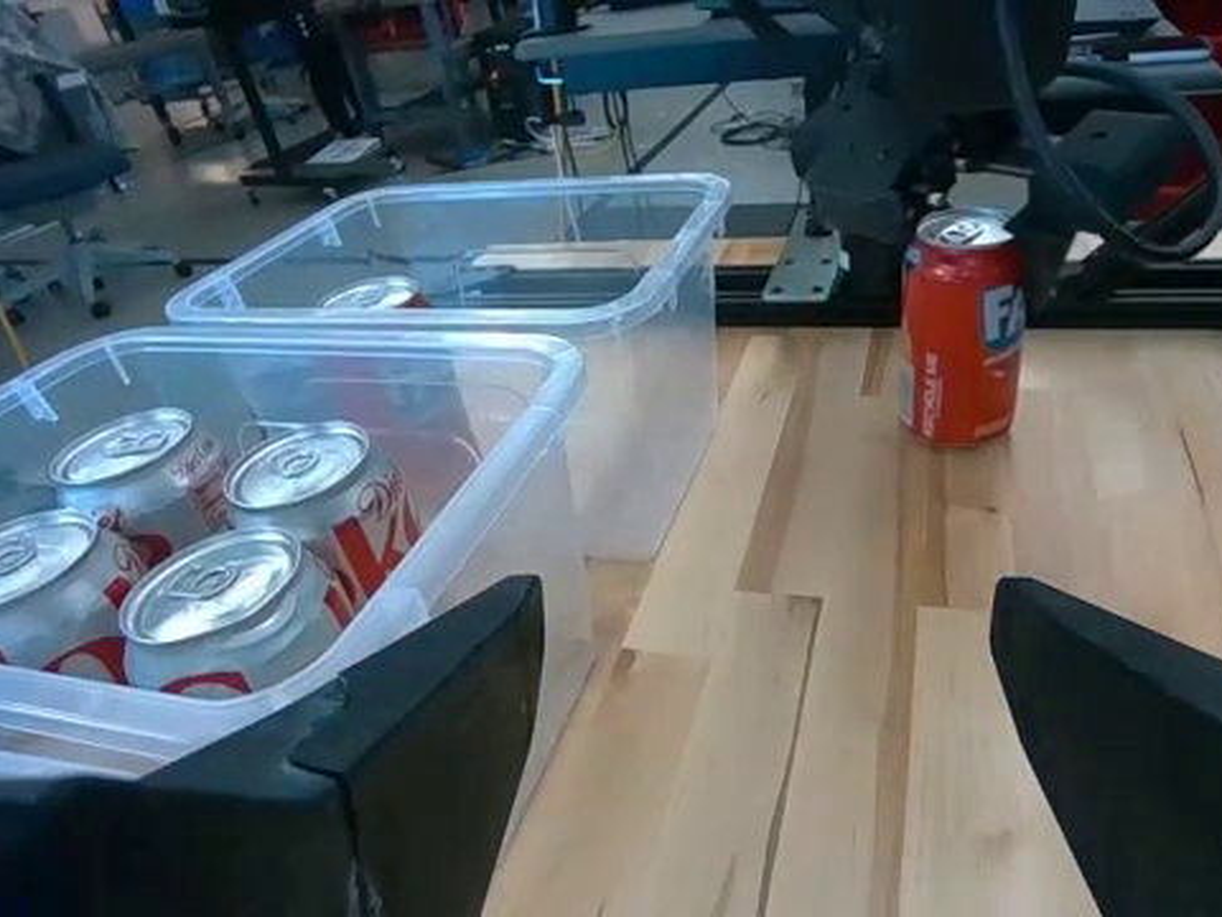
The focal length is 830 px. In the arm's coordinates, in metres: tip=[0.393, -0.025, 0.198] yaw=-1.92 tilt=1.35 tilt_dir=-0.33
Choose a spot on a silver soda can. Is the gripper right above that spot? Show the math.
Silver soda can: at (19, 597)
Where the gripper would land: below the picture
Offset right in the picture ≈ -0.240 m
Offset up in the picture ≈ 0.117 m
Picture right, in the arm's axes = (cos(yaw), sin(yaw)) = (cos(-1.92), sin(-1.92)) = (-0.342, -0.940)
Picture up, in the arm's axes = (-sin(yaw), cos(yaw)) = (0.940, -0.342)
Move = offset right × picture right + offset up × picture up = -0.240 × (-0.342, -0.940) + 0.117 × (0.940, -0.342) = (0.192, 0.186) m
Goal = tip + move = (0.393, -0.025) + (0.192, 0.186) = (0.585, 0.161) m
Distance to move = √(0.192² + 0.186²) = 0.267 m
Lined up (within 0.02 m)? 0.267 ≥ 0.02, so no
